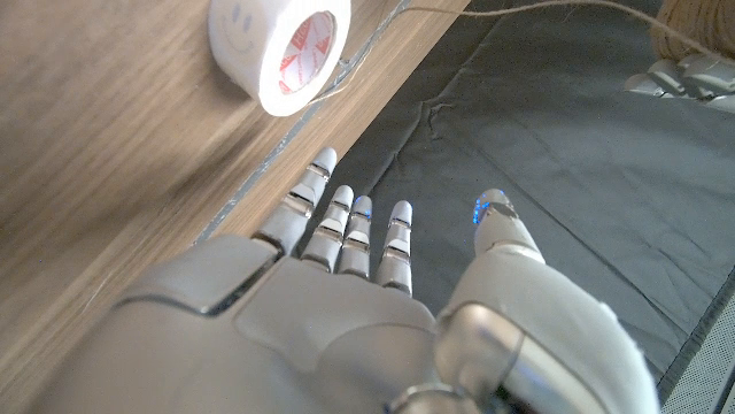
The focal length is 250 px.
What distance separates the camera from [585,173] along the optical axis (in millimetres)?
559

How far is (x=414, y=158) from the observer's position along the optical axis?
1.716 ft

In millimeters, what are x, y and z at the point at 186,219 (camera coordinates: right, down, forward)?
(-136, 2, 187)

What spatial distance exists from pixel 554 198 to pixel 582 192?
0.069 metres

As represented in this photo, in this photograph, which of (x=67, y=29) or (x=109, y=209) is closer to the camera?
(x=67, y=29)

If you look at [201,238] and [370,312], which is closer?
[370,312]

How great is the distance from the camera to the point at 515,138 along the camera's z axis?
548 millimetres

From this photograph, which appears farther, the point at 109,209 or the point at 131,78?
the point at 109,209

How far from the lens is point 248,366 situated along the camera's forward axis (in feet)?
0.167

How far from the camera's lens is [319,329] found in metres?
0.061

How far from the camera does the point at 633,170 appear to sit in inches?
22.46

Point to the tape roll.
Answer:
(283,52)

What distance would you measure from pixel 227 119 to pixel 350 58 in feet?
0.461

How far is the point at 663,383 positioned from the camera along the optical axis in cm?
56.0

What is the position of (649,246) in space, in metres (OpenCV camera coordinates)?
(0.614, 0.063, 0.565)

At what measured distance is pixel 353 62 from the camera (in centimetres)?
25.5

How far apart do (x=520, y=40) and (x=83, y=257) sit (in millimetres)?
773

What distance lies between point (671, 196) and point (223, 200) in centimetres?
87.8
